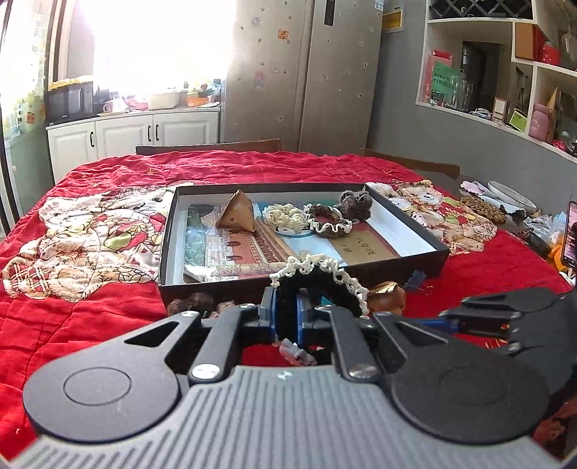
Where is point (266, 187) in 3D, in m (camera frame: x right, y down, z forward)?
(-0.030, -0.064, 0.406)

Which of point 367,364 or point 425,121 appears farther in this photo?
point 425,121

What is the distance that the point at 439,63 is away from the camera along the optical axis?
100.9 centimetres

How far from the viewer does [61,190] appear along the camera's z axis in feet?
1.29

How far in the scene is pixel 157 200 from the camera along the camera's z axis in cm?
40.2

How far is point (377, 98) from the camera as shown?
60.53 inches

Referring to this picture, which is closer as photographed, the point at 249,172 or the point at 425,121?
the point at 249,172

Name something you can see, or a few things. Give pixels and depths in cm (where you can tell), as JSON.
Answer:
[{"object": "fluffy brown scrunchie", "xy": [195, 301], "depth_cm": 18.9}, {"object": "phone", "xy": [571, 238]}, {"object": "plate", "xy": [511, 196], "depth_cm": 66.9}, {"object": "black shallow box", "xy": [216, 288], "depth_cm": 20.3}, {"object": "cream scrunchie", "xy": [283, 216], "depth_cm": 32.9}, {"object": "brown pyramid pouch", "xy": [237, 213], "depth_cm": 32.7}]

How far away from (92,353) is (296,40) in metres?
1.57

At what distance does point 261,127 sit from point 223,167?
97.1cm

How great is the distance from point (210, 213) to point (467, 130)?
1177 millimetres

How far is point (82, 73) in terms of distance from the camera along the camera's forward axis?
1423 mm

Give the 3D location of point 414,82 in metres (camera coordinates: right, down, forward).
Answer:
(0.722, -0.822, 1.211)

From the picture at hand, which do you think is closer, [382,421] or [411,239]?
[382,421]

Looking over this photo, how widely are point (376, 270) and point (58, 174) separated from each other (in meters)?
2.21

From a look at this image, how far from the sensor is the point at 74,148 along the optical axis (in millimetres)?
1411

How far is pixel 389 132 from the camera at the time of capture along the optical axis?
1487mm

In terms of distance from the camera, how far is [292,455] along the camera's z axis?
0.116 ft
